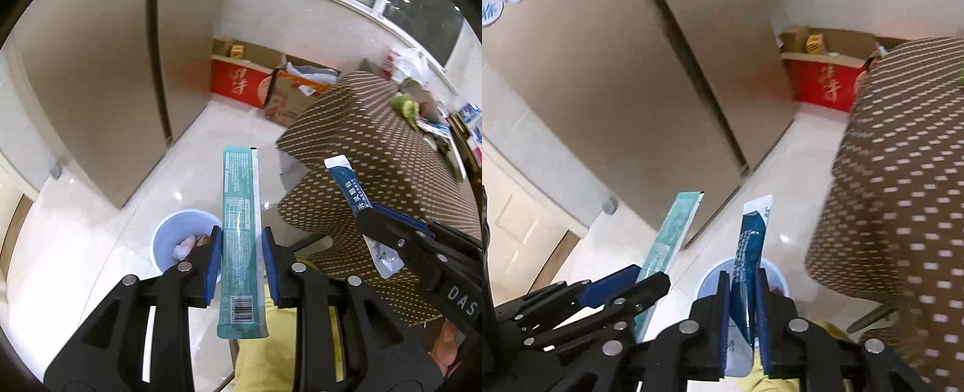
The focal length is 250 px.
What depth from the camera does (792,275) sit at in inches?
31.12

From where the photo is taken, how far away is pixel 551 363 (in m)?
0.063

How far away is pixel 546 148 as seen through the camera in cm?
103.4

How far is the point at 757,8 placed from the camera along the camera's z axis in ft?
2.498

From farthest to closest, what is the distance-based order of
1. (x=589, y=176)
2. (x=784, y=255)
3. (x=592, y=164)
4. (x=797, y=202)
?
(x=589, y=176) > (x=797, y=202) > (x=784, y=255) > (x=592, y=164)

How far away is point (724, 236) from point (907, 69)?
0.879 metres

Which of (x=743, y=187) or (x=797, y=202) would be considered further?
(x=743, y=187)

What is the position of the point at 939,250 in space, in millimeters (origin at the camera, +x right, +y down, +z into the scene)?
(111, 26, 89)

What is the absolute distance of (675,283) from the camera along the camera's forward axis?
938 mm

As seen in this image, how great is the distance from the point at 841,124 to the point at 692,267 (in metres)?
0.968

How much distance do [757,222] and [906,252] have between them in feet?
0.287

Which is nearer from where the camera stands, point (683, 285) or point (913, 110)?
point (913, 110)

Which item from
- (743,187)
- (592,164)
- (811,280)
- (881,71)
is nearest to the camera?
(881,71)

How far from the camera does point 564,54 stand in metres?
0.432

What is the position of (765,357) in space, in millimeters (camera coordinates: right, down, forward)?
(12, 48, 62)

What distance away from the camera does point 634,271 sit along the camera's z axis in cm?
18.9

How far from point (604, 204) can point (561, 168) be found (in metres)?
0.357

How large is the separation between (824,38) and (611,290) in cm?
139.8

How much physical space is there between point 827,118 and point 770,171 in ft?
1.461

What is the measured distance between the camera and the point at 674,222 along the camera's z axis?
0.215 metres

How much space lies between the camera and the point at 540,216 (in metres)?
1.311

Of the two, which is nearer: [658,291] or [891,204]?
[891,204]

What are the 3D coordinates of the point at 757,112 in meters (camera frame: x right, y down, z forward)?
(0.142, -0.352, 0.993)
